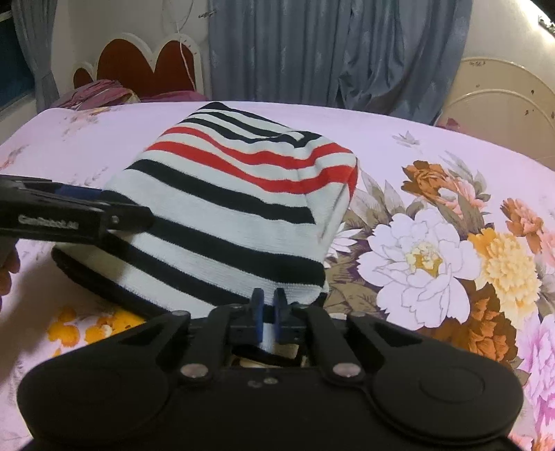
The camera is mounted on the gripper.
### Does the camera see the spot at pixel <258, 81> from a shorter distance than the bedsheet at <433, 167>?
nope

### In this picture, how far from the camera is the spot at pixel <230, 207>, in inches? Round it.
8

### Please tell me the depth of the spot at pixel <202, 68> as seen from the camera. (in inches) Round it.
53

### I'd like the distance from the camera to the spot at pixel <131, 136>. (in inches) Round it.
16

